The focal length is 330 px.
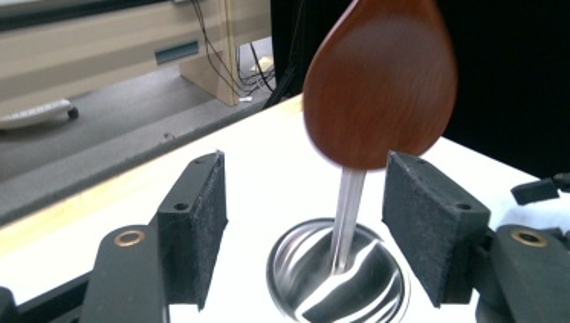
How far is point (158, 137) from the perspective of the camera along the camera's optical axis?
1.80 meters

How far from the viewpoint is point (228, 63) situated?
6.231 ft

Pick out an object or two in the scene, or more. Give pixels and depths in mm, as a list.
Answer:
- smooth reddish-brown wooden spoon [379,69]: 188 mm

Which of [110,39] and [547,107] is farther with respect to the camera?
[110,39]

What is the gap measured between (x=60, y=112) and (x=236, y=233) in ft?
6.41

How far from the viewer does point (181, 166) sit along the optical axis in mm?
516

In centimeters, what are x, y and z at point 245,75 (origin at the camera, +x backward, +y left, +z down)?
(-227.3, 27.5, -59.1)

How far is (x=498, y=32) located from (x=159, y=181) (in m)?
1.09

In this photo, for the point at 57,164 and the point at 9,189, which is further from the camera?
the point at 57,164

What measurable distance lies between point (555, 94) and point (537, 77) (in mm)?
70

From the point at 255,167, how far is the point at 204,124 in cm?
149.4

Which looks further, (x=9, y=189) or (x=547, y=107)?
(x=9, y=189)

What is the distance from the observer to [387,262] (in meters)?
0.36

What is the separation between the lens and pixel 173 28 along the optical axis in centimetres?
158.1

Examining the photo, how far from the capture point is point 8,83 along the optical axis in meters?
1.21

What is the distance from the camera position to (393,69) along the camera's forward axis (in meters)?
0.19

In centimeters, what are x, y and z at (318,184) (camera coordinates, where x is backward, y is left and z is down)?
(-45.8, -4.6, 3.1)

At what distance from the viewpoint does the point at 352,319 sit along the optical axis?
1.020 feet
